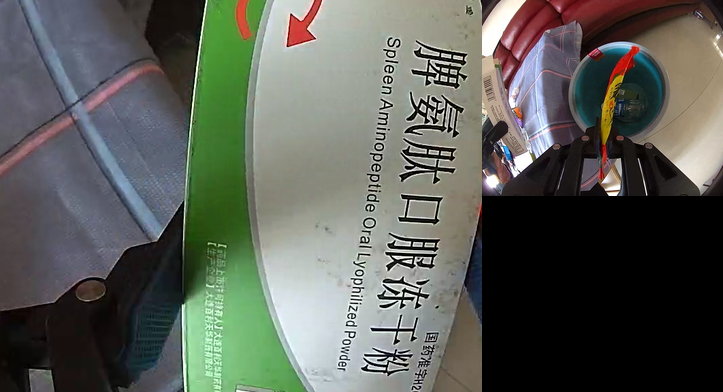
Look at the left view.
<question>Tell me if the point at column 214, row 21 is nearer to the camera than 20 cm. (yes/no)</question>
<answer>yes</answer>
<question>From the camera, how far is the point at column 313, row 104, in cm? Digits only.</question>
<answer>9.0</answer>
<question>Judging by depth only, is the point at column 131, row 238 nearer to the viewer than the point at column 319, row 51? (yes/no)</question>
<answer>no</answer>
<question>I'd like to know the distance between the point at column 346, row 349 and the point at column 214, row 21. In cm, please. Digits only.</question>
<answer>8.8</answer>
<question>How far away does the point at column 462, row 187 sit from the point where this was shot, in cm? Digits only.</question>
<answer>8.9</answer>
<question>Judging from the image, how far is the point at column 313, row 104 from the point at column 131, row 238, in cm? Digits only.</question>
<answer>14.9</answer>
